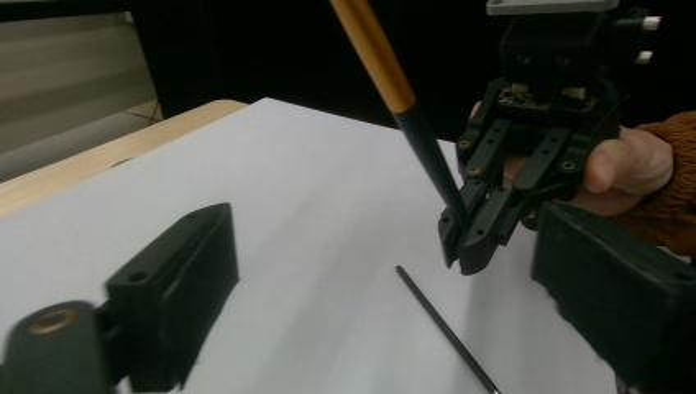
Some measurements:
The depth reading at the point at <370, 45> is 0.083m.
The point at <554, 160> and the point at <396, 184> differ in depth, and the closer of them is the point at <554, 160>.
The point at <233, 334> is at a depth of 0.239m.
